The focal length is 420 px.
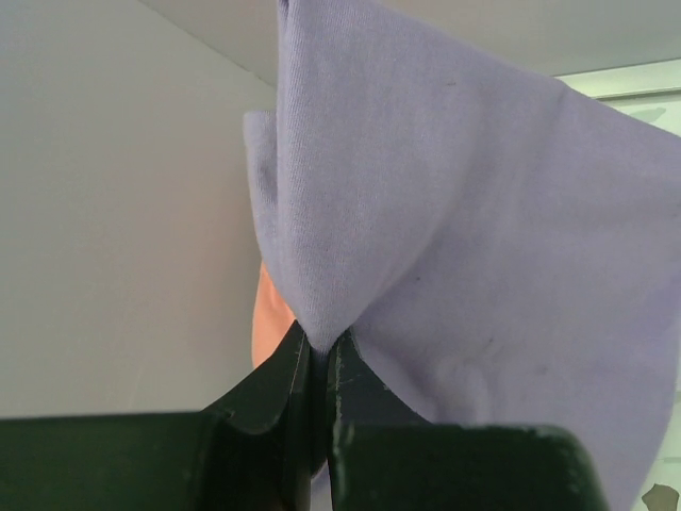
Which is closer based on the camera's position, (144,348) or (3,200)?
(3,200)

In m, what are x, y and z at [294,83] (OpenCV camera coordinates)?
(-0.016, -0.051, 0.121)

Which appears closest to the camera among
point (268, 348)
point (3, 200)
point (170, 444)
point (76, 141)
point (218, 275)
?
point (170, 444)

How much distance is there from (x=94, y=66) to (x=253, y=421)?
1.188 ft

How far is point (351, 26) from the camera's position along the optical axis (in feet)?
0.407

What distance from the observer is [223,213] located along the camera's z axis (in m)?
0.430

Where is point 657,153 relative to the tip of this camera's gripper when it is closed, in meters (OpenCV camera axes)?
(0.148, -0.072, 0.037)

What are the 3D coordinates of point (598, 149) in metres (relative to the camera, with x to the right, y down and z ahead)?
(0.112, -0.049, 0.184)

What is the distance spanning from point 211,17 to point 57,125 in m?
0.148

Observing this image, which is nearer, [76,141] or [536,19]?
[536,19]

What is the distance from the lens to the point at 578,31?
0.261 meters

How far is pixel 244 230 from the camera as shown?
0.452 m

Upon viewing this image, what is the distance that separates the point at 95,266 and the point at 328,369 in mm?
319

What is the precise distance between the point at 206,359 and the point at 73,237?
17.7 centimetres

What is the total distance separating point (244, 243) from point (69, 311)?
0.578 ft

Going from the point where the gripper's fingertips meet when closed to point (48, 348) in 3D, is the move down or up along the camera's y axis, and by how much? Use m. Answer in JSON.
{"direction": "down", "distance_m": 0.046}

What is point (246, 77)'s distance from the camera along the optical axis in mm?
432

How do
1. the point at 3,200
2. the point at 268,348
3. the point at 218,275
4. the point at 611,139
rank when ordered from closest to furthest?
the point at 611,139
the point at 3,200
the point at 268,348
the point at 218,275

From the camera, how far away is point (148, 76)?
0.355 m

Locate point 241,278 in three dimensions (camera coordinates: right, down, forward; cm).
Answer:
(-11.7, 2.1, 45.6)

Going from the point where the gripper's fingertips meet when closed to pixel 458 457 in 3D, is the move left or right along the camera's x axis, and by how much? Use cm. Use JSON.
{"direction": "right", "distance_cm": 1.7}

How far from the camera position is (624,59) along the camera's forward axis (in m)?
0.279

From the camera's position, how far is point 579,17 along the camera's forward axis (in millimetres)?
250

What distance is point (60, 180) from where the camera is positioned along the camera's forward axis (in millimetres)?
314

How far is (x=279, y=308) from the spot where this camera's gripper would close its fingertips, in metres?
0.268

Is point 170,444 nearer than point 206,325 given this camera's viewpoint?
Yes

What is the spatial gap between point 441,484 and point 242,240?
17.33 inches
